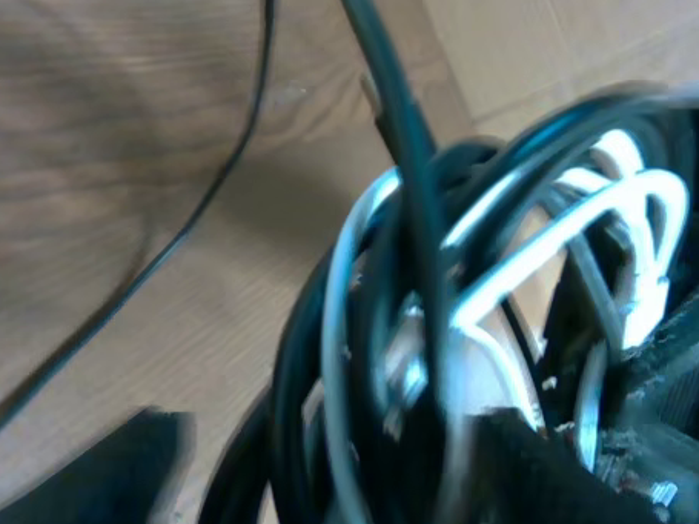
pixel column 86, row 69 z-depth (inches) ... 11.1
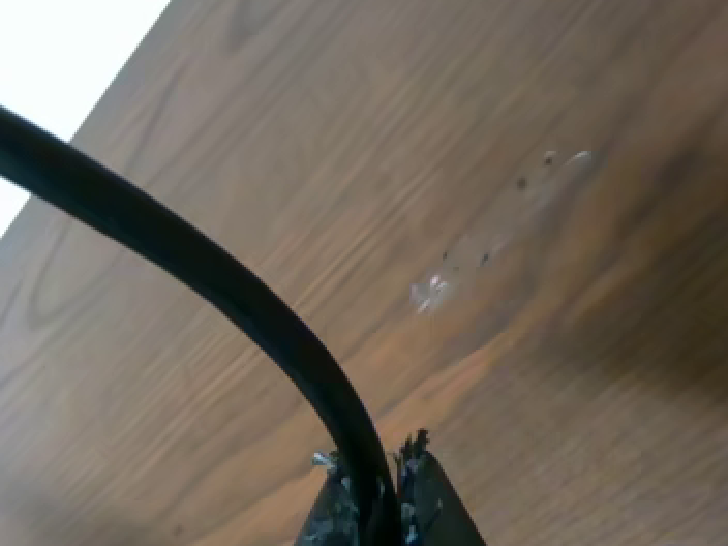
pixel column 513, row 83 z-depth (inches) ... 10.0
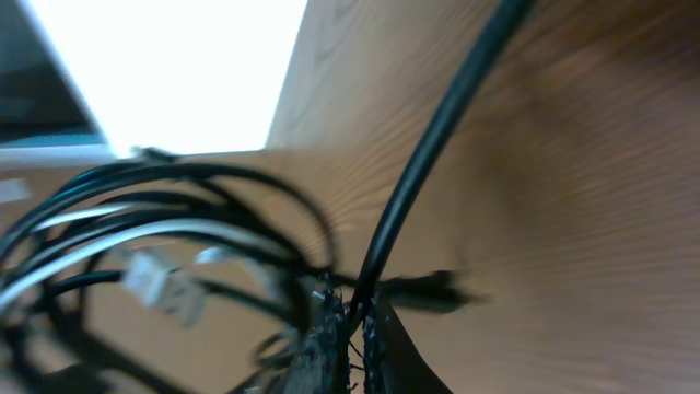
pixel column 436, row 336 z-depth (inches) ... 12.3
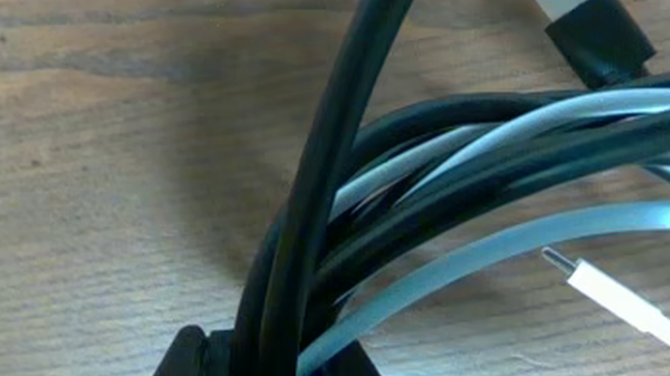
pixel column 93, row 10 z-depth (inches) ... 7.5
